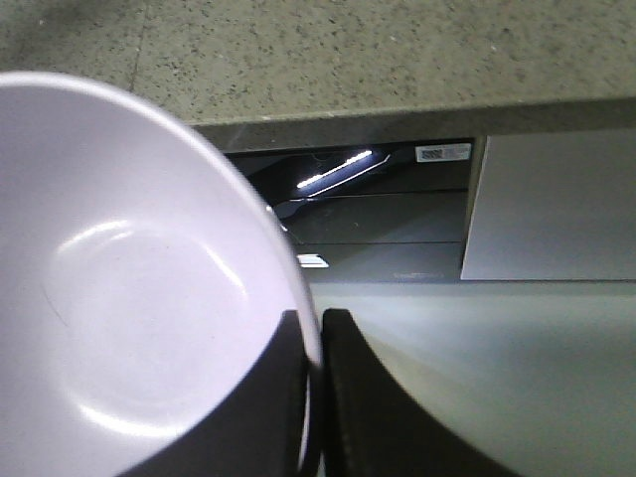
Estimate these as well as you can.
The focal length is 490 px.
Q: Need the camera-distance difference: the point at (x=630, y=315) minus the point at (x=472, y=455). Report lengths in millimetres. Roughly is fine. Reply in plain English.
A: Looks like 885 millimetres.
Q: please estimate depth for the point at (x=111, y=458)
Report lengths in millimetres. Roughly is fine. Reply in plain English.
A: It's about 150 millimetres away.
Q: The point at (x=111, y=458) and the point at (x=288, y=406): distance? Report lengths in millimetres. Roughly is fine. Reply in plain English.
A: Around 103 millimetres.
